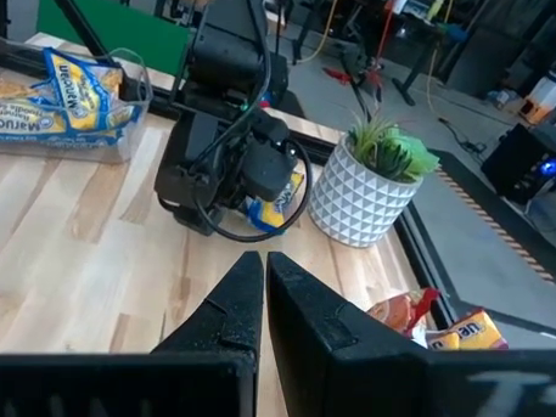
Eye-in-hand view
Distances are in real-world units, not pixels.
Euclidean pixel x=408, y=41–pixel x=319, y=264 = 484 centimetres
Euclidean pixel x=348, y=288–pixel x=316, y=287 = 47 centimetres
Euclidean pixel x=65, y=135–pixel x=108, y=13 = 118 centimetres
